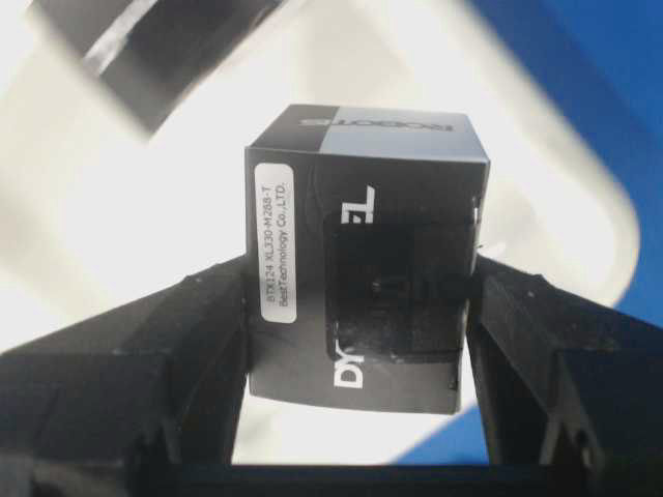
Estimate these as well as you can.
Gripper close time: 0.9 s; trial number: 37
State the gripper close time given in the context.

0.9 s

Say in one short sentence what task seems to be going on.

A gripper seems to be picking up or placing a small black box over a white tray.

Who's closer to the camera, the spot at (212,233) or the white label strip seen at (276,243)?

The white label strip seen at (276,243)

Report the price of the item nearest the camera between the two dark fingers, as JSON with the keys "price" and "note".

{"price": null, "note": "can't tell from the photo"}

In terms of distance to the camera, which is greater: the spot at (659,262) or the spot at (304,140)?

The spot at (659,262)

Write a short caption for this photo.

Small black DYNAMIXEL box between gripper fingers

